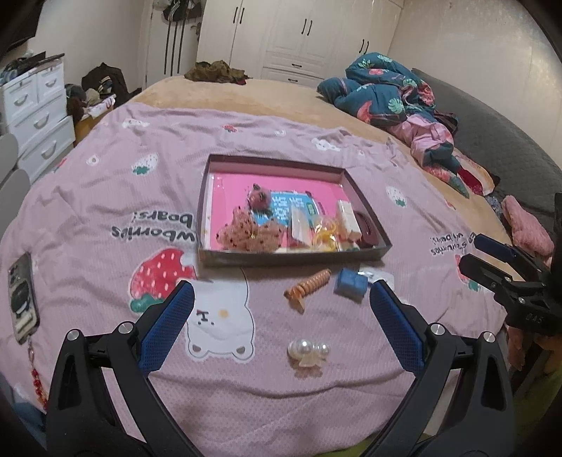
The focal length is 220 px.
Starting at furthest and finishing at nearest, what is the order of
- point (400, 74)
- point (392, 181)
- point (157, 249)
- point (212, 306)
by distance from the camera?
point (400, 74) > point (392, 181) > point (157, 249) > point (212, 306)

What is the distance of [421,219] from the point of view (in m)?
0.457

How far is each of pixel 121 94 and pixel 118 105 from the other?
11.4 centimetres

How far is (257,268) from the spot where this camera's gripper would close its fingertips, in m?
0.162

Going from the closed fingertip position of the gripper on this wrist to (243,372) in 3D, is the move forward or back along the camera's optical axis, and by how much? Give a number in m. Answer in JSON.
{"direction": "forward", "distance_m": 0.051}

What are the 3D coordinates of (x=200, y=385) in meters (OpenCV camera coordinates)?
(-0.079, 0.159, 0.158)

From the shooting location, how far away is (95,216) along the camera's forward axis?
0.256 meters

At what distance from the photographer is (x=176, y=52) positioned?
6.622 ft

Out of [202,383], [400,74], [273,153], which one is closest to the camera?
[202,383]

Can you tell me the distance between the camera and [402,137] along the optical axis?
3.259 feet

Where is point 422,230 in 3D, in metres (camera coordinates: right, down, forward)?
(0.331, 0.015, 0.429)

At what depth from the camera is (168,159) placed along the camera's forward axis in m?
0.387

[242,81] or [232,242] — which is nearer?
[232,242]

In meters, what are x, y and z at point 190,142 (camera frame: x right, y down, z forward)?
(-0.215, -0.194, 0.458)

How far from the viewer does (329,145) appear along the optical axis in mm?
617

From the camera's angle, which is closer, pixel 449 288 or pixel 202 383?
pixel 202 383

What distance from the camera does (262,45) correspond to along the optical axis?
183.8 centimetres

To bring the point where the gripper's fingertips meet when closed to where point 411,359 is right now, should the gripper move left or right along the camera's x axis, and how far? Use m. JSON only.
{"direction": "right", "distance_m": 0.049}

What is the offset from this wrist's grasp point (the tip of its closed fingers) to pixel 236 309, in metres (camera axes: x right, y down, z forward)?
(-0.051, 0.064, 0.103)

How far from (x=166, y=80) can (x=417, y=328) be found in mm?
1552

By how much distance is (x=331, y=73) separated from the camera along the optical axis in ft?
7.229

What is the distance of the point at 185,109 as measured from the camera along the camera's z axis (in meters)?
0.587

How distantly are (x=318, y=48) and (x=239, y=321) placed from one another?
284.2 cm

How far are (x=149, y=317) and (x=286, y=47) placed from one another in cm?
277.6

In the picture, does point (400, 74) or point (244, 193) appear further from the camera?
point (400, 74)

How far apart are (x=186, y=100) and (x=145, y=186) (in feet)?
2.068

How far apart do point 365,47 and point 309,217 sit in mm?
2932
